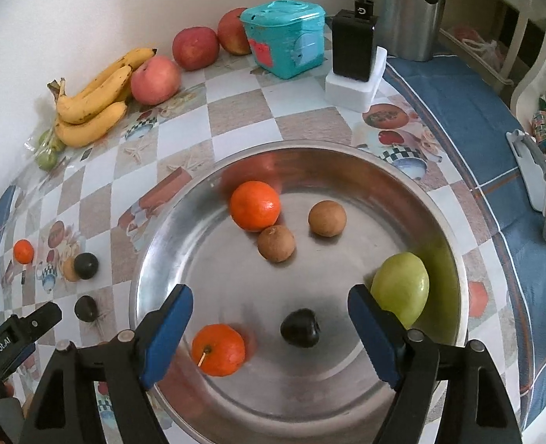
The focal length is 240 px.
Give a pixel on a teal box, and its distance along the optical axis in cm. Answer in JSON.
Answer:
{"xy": [283, 39], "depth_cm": 20.0}

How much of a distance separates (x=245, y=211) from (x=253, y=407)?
0.15m

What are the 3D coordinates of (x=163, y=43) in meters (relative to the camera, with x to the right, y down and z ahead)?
(-0.192, -0.318, 0.303)

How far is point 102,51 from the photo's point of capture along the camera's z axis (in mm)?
263

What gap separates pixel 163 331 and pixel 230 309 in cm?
9.7

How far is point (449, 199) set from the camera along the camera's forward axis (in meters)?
0.17

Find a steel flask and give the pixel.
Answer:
[406,8]

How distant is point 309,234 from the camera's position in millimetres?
179

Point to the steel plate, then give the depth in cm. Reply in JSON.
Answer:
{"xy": [270, 389], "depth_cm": 14.1}

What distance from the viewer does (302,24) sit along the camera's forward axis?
0.614ft

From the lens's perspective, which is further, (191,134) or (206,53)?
(206,53)

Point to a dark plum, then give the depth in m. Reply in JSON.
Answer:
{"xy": [300, 327], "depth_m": 0.137}

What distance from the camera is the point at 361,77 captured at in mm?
190

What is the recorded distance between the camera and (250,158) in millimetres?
176

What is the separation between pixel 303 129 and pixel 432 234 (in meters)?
0.15

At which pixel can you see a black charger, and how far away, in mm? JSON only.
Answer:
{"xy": [353, 47], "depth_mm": 162}

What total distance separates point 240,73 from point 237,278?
261 millimetres

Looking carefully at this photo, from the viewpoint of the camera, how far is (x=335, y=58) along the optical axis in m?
0.18

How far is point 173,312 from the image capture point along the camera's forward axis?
8.6cm

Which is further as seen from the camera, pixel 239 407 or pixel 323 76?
pixel 323 76

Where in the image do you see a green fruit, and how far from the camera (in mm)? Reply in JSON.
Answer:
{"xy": [400, 288], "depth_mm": 122}

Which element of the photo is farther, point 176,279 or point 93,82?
point 93,82

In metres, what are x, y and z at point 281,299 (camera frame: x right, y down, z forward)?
(0.007, 0.056, 0.166)
